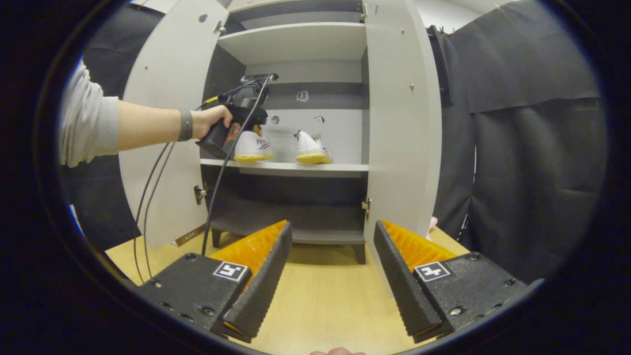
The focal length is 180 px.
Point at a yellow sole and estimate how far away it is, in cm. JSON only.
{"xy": [310, 158], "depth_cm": 40.3}
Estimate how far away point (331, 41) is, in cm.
51.0
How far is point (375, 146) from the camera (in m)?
0.368
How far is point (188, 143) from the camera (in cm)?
38.1
